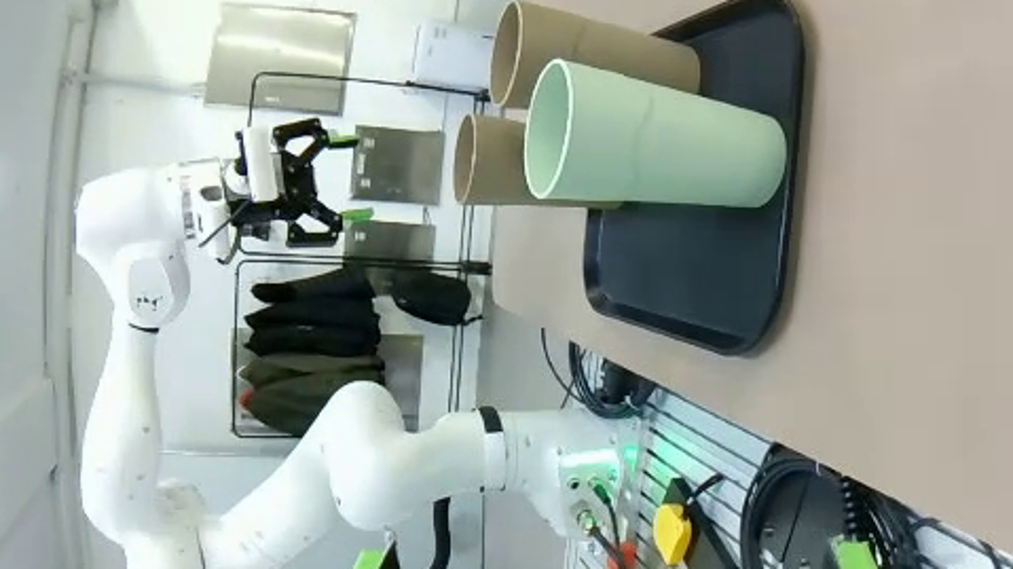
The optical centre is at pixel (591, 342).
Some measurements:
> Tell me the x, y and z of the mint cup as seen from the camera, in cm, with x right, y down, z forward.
(3.7, -11.9, 45.0)
